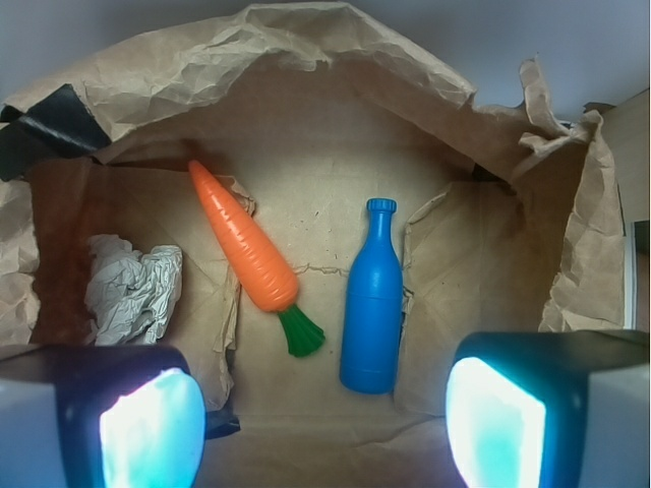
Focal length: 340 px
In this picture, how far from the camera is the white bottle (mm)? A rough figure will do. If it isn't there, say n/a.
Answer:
n/a
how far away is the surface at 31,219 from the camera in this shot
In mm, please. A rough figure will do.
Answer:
108 millimetres.
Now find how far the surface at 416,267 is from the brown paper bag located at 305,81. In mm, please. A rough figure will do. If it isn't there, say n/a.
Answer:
126 millimetres.
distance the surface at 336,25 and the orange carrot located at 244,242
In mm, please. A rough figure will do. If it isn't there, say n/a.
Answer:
111 millimetres.
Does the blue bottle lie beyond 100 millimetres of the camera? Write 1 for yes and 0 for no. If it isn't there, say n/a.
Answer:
1
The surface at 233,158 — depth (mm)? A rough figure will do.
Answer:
207 millimetres.
